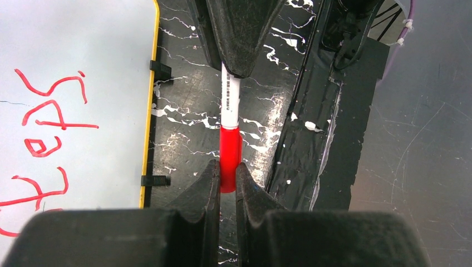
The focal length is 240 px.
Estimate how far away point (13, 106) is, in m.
0.191
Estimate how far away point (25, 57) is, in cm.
20.0
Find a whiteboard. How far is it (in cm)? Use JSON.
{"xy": [77, 44], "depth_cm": 23.8}
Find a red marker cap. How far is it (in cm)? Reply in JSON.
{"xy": [230, 136], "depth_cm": 13.1}
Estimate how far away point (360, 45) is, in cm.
34.9
